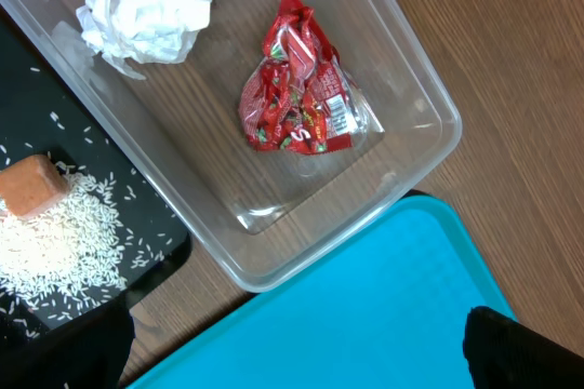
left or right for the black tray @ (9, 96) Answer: Left.
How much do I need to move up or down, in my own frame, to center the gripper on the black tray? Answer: Up by 2.2 centimeters.
